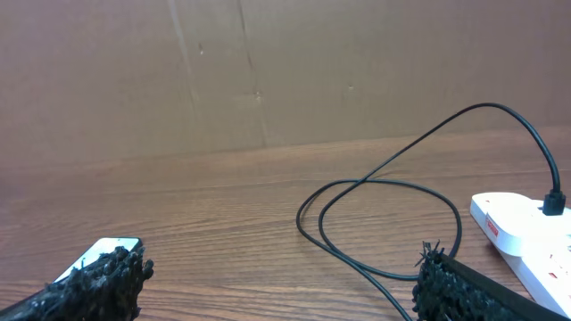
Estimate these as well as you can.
To line up sideways with the phone near (103, 246), should the gripper move to the left or to the right?
Options: left | right
left
The phone near (103, 246) is fixed in place; which horizontal direction should the white adapter block near (528, 234) be shifted to reach it?
Options: right | left
left
The phone near (103, 246) is the target. Does the white adapter block near (528, 234) need to go farther from the camera or closer to it to reach it? Answer with one word.
Options: closer | farther
farther
